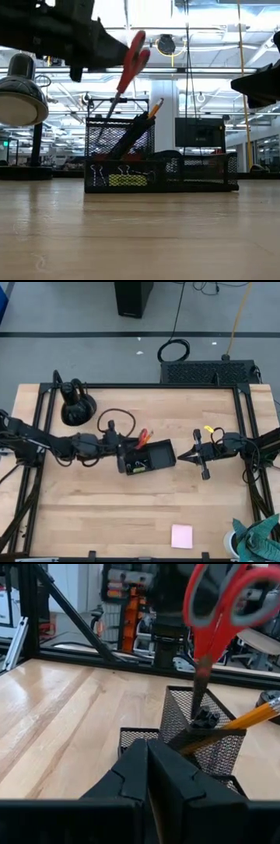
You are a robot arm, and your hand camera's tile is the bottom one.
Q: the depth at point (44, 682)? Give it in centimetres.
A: Roughly 51.8 centimetres from the viewpoint.
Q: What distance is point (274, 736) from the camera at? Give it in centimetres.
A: I'd estimate 43.5 centimetres.
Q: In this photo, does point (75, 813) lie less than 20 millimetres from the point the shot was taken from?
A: nope
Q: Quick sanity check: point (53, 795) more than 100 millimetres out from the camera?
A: yep
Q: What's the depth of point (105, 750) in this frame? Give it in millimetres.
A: That's 339 millimetres.
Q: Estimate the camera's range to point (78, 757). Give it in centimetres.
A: Roughly 31.8 centimetres from the viewpoint.
